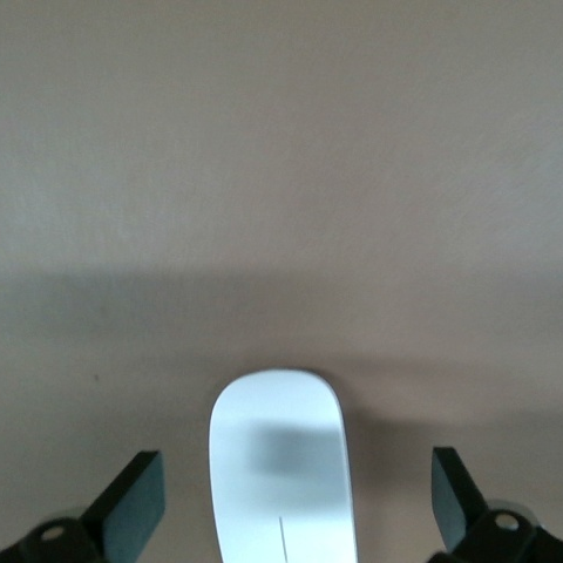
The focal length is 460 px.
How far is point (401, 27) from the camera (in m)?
0.181
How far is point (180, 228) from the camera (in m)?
0.195
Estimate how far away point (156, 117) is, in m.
0.191
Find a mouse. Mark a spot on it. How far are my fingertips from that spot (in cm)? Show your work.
Where the fingertips would meet: at (300, 458), depth ≈ 16.4 cm
Mouse: at (276, 442), depth ≈ 19.4 cm
Ahead = object depth − fingertip depth = 19.4 − 16.4 = 3.0 cm
Right of the fingertips ≈ -1.2 cm
Down from the fingertips ≈ 0.4 cm
Distance = √(ahead² + right² + down²) = √(3.0² + (-1.2)² + 0.4²) = 3.3 cm
